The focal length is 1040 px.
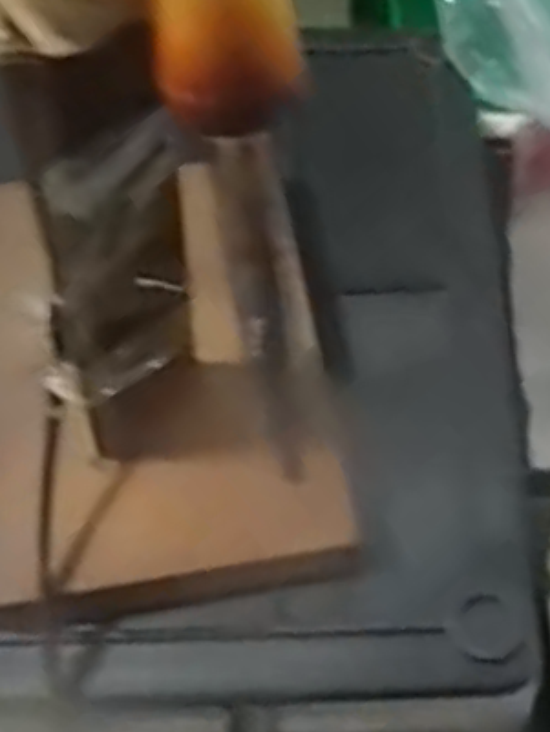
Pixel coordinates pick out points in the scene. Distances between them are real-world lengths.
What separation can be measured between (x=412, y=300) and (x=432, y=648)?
0.121 meters

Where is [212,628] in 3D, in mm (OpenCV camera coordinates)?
(-16, 71, 292)

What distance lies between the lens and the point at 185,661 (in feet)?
0.952

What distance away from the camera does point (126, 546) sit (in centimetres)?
29.2

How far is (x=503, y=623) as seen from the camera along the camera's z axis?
0.926 feet

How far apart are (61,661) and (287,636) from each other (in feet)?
0.197

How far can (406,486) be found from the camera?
1.026ft

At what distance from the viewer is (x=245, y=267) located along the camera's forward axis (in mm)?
198

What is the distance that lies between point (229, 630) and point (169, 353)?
7.8 cm

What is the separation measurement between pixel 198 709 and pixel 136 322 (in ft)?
0.345

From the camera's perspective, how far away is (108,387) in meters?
0.285

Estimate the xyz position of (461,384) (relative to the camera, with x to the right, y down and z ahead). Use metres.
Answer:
(0.061, 0.006, 0.338)

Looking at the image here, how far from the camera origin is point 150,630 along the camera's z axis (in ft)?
0.959

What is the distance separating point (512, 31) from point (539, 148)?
13.4 cm

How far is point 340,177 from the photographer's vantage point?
38.6 centimetres

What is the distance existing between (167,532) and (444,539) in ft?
0.258

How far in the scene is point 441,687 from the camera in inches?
11.08

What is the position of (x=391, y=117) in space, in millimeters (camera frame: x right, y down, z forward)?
(45, -97, 398)
